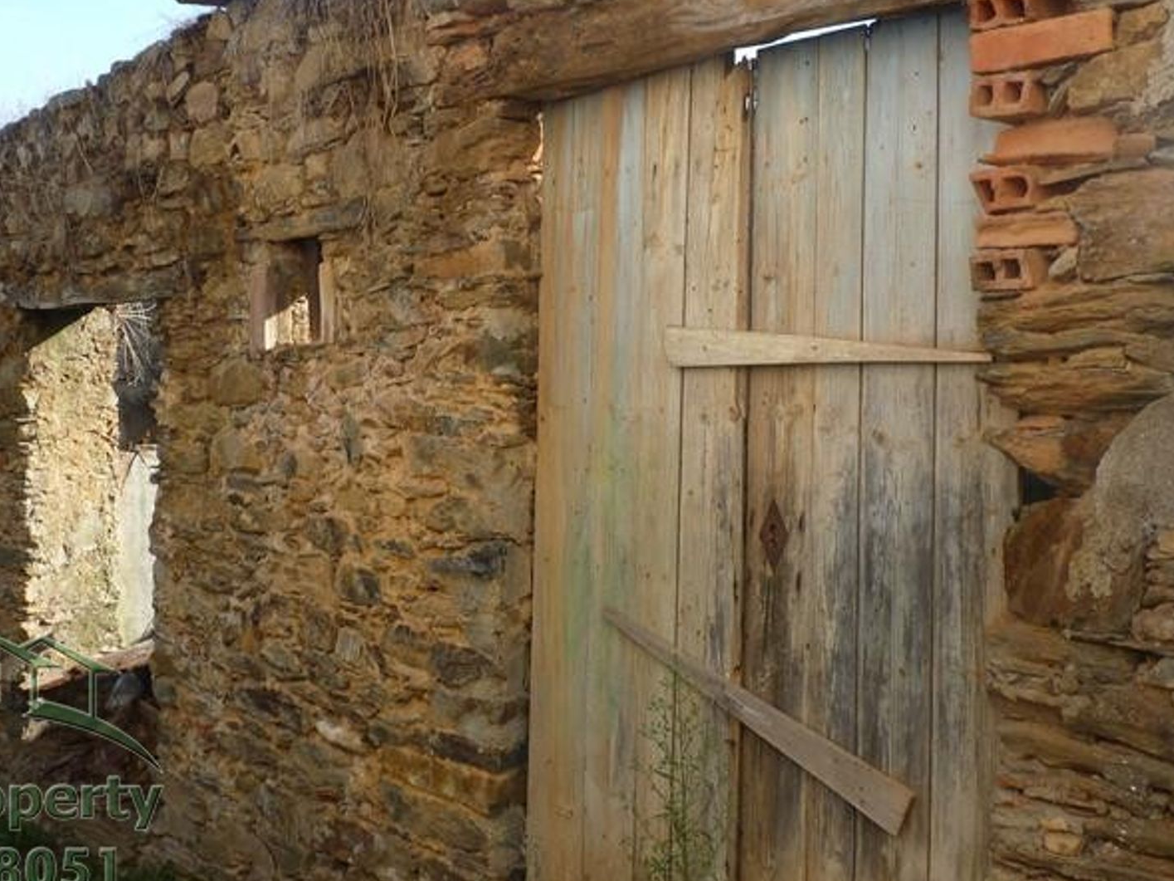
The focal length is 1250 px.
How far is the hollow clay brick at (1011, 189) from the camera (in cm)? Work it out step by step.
Edge pixels: (974, 190), (1043, 190)
True size ≈ 12.0 cm
Apparent size = 1043 - 974 = 69 px
Depth = focal length × true size / apparent size = 1250 × 12.0 / 69 = 217.4 cm
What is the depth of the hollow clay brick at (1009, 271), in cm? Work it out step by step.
Edge pixels: (970, 271), (1047, 271)
True size ≈ 13.4 cm
Apparent size = 1047 - 970 = 77 px
Depth = focal length × true size / apparent size = 1250 × 13.4 / 77 = 217.5 cm
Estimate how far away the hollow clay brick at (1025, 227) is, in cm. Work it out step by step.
Edge pixels: (974, 232), (1077, 230)
True size ≈ 17.5 cm
Apparent size = √((1077 - 974)² + (232 - 230)²) = 103 px
Depth = focal length × true size / apparent size = 1250 × 17.5 / 103 = 212.4 cm
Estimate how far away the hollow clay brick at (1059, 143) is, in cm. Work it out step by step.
Edge pixels: (992, 147), (1118, 136)
True size ≈ 21.2 cm
Apparent size = √((1118 - 992)² + (147 - 136)²) = 126 px
Depth = focal length × true size / apparent size = 1250 × 21.2 / 126 = 210.3 cm
